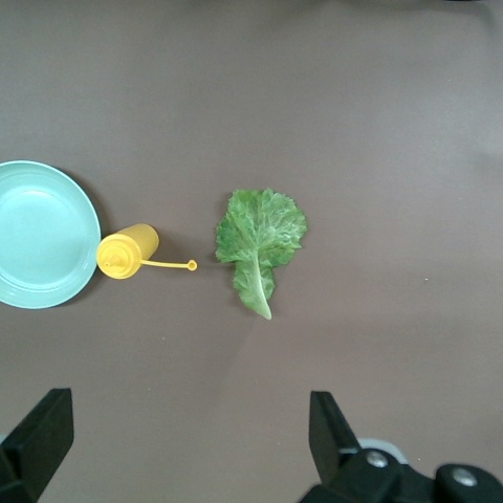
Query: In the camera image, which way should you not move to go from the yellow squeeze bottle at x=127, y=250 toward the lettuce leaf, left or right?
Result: left
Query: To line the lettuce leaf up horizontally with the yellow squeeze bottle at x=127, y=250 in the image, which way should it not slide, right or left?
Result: right
